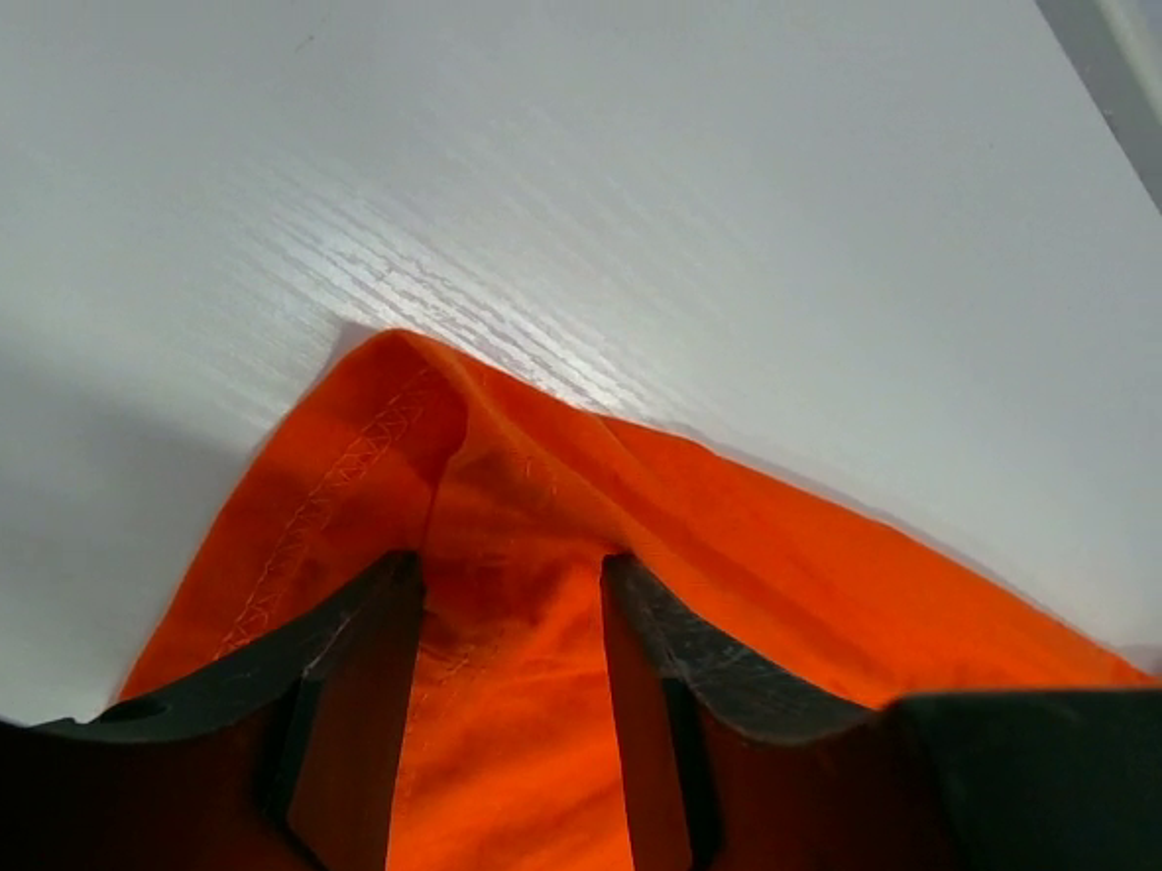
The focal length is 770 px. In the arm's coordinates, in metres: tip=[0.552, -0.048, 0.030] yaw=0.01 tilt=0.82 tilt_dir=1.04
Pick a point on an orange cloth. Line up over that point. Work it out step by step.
Orange cloth: pixel (421, 451)
Spot straight below the gripper: (498, 560)
Offset right in the picture ≈ -0.015 m
Offset up in the picture ≈ 0.023 m
Picture right, in the arm's axes = (cos(yaw), sin(yaw)) = (cos(0.01), sin(0.01)) = (1.000, 0.010)
Picture up, in the arm's axes = (-sin(yaw), cos(yaw)) = (-0.010, 1.000)
Move = offset right · picture right + offset up · picture up = -0.015 · (1.000, 0.010) + 0.023 · (-0.010, 1.000) = (-0.015, 0.023) m
Goal = tip + move = (0.552, -0.048) + (-0.015, 0.023) = (0.537, -0.025) m
Length of the move = √((-0.015)² + 0.023²) = 0.027 m
Lined up to begin with (within 0.02 m)? 0.027 ≥ 0.02, so no
